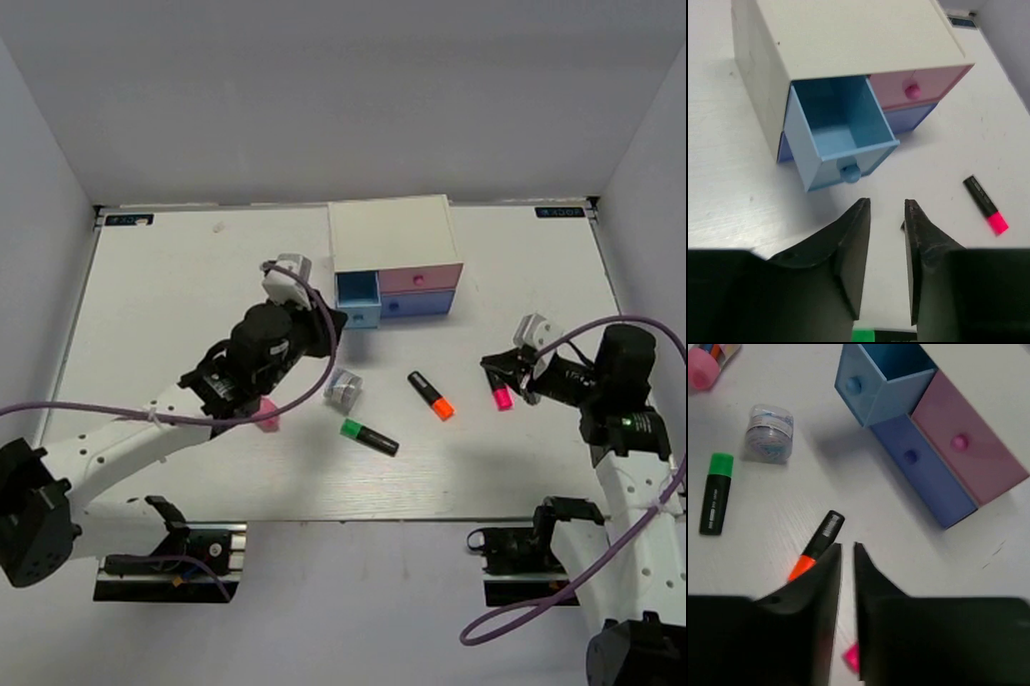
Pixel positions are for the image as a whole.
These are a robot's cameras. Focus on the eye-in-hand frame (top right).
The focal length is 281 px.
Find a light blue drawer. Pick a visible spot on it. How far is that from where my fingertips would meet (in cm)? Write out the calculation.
Where the fingertips would meet: at (887, 205), depth ≈ 14.9 cm
Light blue drawer: at (835, 160), depth ≈ 21.9 cm
Forward = object depth − fingertip depth = 21.9 − 14.9 = 7.0 cm
Right of the fingertips ≈ -4.2 cm
Down from the fingertips ≈ -2.7 cm
Distance = √(forward² + right² + down²) = √(7.0² + (-4.2)² + (-2.7)²) = 8.6 cm
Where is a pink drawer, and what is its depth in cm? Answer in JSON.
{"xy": [938, 78], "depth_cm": 34.7}
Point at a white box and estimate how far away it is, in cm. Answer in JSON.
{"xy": [852, 35], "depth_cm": 27.4}
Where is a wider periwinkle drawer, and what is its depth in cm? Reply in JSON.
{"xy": [906, 117], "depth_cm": 40.9}
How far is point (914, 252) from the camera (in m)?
0.079
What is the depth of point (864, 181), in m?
0.396
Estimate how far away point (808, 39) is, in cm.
24.7
